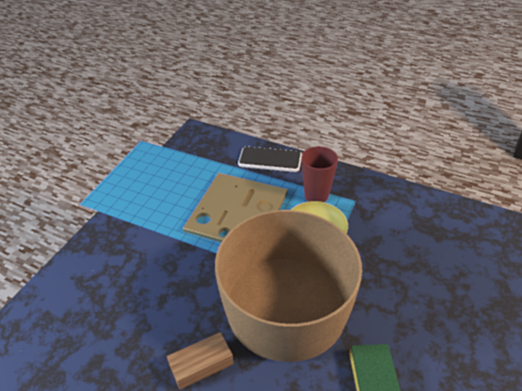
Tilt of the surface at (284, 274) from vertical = 90°
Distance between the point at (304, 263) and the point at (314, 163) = 233 mm
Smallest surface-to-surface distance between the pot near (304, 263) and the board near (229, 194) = 25 mm
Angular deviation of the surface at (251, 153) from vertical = 90°
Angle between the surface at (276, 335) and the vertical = 4°
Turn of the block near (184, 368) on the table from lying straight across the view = 28°
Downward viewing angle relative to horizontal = 44°
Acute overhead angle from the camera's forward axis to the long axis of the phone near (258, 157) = 79°
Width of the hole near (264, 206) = 36 mm
